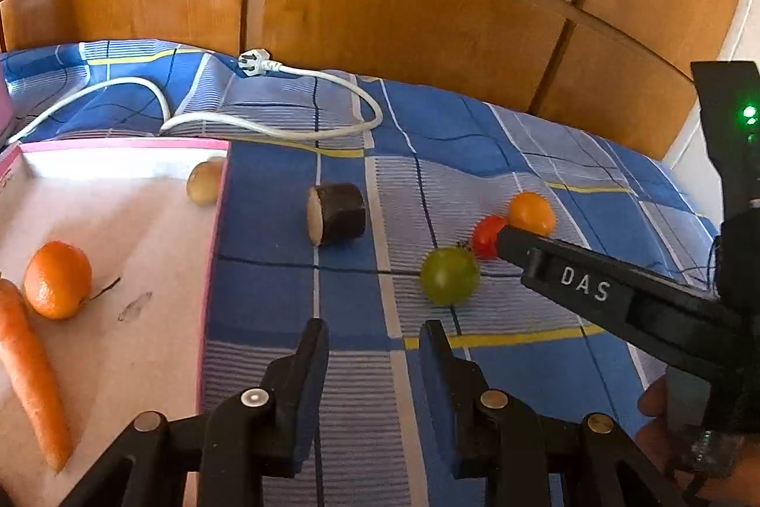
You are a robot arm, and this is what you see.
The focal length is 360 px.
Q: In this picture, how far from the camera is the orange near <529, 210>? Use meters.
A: Somewhere near 0.244 m.
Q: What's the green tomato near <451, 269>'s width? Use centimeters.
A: I'd estimate 3.3 cm.
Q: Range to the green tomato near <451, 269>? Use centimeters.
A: Its depth is about 18.7 cm.
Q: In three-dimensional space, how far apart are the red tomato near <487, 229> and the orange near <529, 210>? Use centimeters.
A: About 4.6 cm.
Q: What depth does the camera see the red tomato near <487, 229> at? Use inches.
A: I'd estimate 8.8 in.
